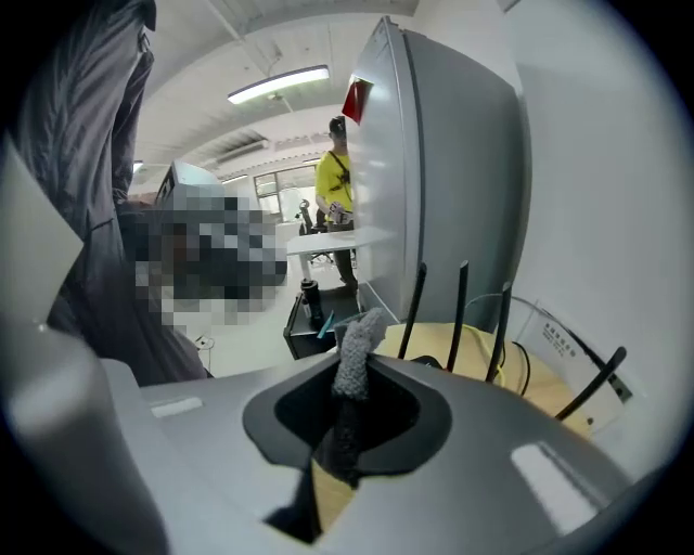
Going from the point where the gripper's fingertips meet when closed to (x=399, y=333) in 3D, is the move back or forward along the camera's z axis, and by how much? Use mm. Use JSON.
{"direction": "forward", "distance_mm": 278}

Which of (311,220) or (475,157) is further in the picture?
(311,220)

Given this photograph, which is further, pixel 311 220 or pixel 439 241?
pixel 311 220

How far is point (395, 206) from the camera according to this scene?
1.255 feet

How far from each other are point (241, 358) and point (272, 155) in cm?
417.4

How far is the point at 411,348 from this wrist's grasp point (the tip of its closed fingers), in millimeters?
297

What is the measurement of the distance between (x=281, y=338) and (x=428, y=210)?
1.48m

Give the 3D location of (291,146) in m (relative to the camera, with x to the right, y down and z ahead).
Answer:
(-1.364, -2.982, 3.151)

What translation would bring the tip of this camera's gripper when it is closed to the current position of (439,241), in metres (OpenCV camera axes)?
(0.251, -0.142, 0.299)

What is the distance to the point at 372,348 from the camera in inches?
4.08

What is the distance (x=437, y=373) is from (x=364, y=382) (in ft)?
0.13

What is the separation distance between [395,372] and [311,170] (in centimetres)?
456.0

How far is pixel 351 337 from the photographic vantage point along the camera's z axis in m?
0.10

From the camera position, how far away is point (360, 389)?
3.04 inches

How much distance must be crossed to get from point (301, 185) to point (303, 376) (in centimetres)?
447.8

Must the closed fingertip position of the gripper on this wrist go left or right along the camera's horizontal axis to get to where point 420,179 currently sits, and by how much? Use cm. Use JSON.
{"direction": "right", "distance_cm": 16.7}

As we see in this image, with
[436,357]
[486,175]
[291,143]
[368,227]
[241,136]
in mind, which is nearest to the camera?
[436,357]

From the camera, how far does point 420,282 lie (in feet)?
0.73

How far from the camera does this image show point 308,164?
3567mm

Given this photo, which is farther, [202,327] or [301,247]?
[202,327]

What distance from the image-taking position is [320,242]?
1168mm

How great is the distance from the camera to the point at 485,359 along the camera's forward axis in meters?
0.27

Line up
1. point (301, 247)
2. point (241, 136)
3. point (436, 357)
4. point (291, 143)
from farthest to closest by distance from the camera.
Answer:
point (291, 143) → point (241, 136) → point (301, 247) → point (436, 357)

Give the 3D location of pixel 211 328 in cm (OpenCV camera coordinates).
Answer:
(-153.1, 61.5, 145.9)

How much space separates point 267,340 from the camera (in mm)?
1332

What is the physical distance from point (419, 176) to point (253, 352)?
1.60 metres

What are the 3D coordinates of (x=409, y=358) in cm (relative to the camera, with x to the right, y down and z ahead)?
(12.8, 18.0, 31.5)
